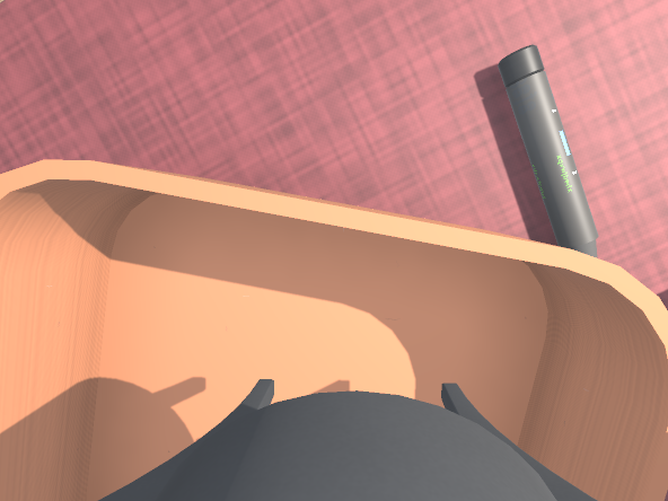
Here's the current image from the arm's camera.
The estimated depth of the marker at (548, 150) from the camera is 157 mm.
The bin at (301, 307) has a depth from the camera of 184 mm.
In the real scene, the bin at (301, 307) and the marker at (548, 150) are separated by 123 mm, point to point.
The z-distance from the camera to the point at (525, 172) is 172 mm.
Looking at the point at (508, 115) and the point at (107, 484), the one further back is the point at (107, 484).
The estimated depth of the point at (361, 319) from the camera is 182 mm.
